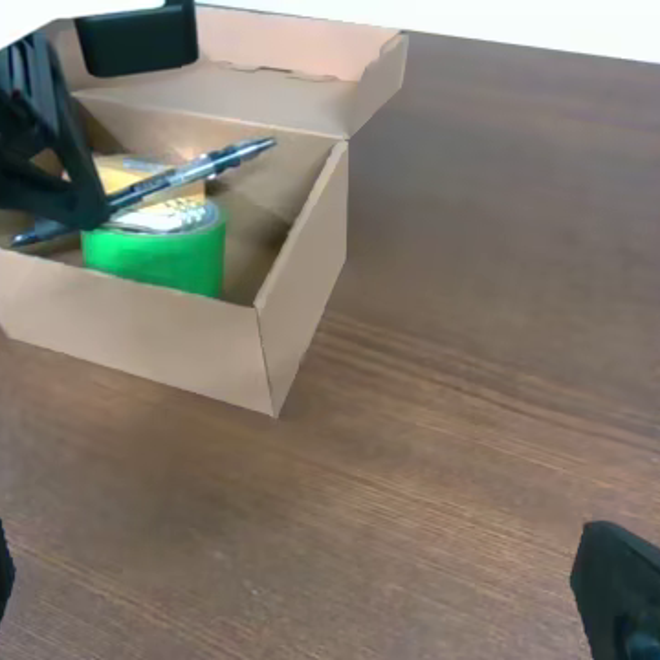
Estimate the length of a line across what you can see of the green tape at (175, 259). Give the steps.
Physical span ~ 8.3 cm
Edge pixels: (83, 249), (224, 249)
Span in the image = 224 - 83 = 141 px
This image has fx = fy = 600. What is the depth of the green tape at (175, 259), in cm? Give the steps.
Depth = focal length * physical span / span in the image = 600 * 8.3 / 141 = 35.3 cm
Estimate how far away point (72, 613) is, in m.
0.289
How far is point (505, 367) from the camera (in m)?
0.360
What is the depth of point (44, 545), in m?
0.310
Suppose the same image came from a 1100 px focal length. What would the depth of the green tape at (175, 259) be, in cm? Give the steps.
Depth = focal length * physical span / span in the image = 1100 * 8.3 / 141 = 64.8 cm
